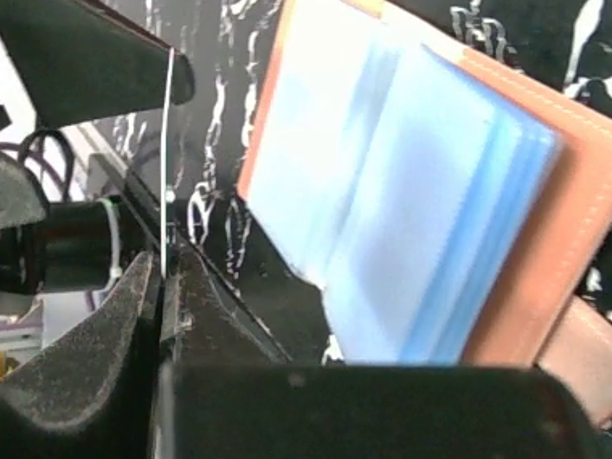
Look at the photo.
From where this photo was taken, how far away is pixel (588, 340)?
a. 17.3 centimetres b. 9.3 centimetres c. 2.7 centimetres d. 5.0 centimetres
a. 17.3 centimetres

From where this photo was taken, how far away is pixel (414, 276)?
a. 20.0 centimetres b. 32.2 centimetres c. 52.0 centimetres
a. 20.0 centimetres

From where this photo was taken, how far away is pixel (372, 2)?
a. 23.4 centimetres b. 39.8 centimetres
a. 23.4 centimetres

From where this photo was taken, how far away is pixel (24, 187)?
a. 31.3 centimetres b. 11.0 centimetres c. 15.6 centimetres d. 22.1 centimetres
c. 15.6 centimetres

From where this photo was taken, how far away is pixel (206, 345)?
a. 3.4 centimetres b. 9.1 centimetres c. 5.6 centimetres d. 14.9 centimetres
b. 9.1 centimetres

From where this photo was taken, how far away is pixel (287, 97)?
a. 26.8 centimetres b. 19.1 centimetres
a. 26.8 centimetres

